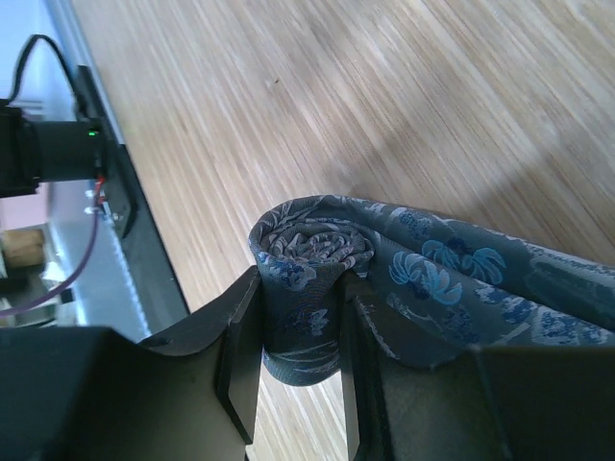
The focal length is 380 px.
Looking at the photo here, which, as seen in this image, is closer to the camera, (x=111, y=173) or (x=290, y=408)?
(x=290, y=408)

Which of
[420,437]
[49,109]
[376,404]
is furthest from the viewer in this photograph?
[49,109]

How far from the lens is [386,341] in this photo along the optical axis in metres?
0.08

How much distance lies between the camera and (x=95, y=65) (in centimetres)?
40.1

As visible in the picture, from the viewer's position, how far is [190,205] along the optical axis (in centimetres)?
28.1

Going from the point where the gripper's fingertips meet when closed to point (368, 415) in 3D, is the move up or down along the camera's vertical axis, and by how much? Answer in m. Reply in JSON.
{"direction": "down", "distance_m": 0.026}

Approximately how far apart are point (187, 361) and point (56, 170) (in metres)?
0.40

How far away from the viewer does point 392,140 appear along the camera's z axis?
141 millimetres

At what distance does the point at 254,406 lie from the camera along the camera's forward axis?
119mm

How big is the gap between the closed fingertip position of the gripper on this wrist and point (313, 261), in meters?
0.03

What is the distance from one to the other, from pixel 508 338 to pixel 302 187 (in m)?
0.11

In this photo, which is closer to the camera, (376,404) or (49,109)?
(376,404)

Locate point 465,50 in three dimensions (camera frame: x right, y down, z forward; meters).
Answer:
(0.049, -0.056, 0.116)

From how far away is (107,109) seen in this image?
0.39m

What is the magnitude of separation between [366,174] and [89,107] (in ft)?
1.25

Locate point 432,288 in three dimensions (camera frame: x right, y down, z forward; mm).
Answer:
(39, 18, 117)

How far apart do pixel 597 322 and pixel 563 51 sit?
7.0cm

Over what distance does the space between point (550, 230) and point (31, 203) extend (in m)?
0.88

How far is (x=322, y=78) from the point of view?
0.16 meters

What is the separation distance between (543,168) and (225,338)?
0.316 feet

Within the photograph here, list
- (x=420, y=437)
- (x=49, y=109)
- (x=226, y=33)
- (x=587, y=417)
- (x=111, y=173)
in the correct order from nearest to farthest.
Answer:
(x=587, y=417) → (x=420, y=437) → (x=226, y=33) → (x=111, y=173) → (x=49, y=109)

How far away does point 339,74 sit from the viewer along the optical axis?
15.4 cm

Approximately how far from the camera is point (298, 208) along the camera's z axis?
149 mm

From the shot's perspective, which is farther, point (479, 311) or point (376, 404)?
point (479, 311)

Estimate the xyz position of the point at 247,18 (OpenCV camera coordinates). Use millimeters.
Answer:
(-32, -109, 193)

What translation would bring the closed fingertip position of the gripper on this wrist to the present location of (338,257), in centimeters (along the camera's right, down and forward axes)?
(1.3, -0.9, -2.3)

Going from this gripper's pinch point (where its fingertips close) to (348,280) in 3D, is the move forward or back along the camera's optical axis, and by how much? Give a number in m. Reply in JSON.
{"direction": "back", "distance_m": 0.026}
